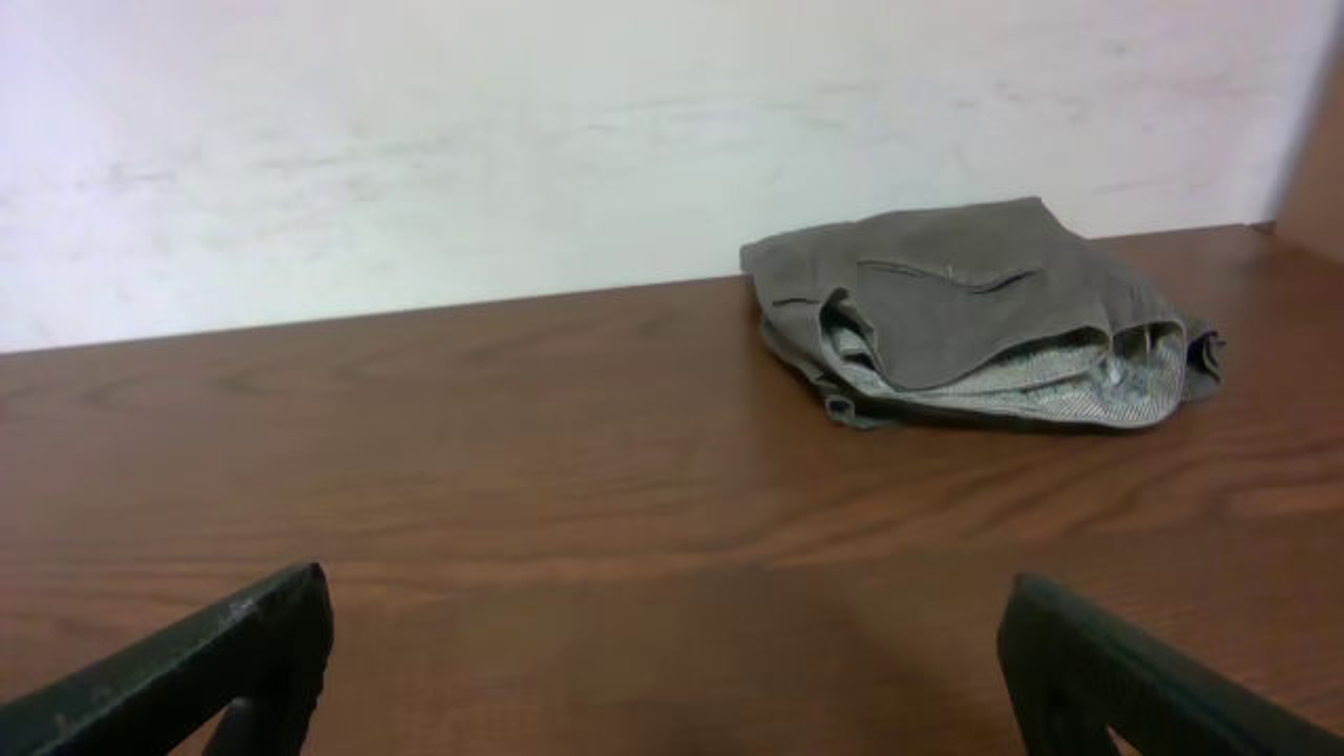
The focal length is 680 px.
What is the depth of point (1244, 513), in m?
0.322
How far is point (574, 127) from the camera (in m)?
0.547
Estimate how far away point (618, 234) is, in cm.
59.3
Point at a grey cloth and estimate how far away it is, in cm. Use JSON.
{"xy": [954, 311], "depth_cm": 43.7}
